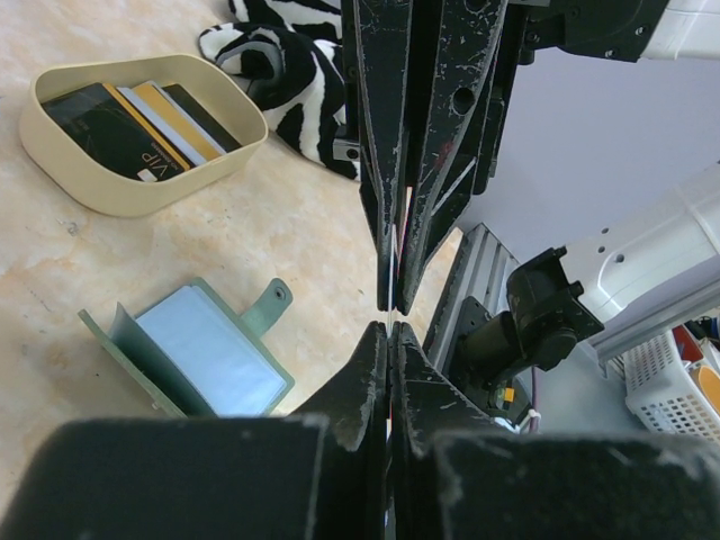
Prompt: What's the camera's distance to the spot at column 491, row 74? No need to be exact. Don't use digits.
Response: Eighteen centimetres.

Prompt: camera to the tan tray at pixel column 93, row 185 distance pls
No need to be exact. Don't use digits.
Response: Thirty-one centimetres.

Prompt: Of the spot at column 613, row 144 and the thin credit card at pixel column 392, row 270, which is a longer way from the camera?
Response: The spot at column 613, row 144.

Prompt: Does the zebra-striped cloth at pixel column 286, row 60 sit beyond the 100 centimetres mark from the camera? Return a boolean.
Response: False

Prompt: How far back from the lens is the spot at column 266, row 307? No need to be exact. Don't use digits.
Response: Thirty-six centimetres.

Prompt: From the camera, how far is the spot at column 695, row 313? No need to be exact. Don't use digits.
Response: Seventy centimetres.

